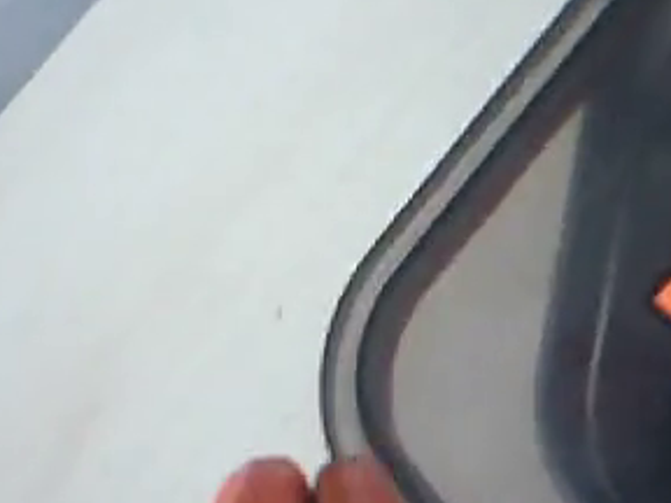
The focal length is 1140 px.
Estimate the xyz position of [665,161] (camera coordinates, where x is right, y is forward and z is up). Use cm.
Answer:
(7.5, 26.4, 2.0)

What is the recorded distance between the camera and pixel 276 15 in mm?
454

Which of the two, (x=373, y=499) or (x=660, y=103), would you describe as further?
(x=660, y=103)

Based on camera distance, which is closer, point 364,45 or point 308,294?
point 308,294

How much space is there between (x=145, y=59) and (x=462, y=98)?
187 mm

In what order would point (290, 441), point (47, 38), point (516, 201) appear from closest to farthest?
point (516, 201), point (290, 441), point (47, 38)

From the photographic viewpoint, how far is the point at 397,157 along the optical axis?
38.0 cm

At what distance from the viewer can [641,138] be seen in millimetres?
262

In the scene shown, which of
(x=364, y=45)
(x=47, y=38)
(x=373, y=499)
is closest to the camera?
(x=373, y=499)

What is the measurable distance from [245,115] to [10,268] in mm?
145

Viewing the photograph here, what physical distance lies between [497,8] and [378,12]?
0.054 m

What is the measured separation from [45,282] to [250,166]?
120 millimetres

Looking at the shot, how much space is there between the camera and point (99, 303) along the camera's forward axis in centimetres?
45.9

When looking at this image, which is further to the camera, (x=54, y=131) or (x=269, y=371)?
(x=54, y=131)

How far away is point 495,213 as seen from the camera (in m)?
0.261

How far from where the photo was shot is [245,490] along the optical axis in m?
0.107

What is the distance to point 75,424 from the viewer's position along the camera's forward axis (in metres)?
0.437

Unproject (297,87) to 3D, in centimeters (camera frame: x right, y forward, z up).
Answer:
(-1.4, 42.9, 6.2)

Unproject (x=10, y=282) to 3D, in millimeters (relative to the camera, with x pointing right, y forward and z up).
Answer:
(-145, 508, -14)

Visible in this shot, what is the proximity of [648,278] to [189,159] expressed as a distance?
9.19 inches

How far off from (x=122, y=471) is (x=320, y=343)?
0.095 metres

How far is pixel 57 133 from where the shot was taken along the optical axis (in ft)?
1.741

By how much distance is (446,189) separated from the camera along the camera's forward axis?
0.261m
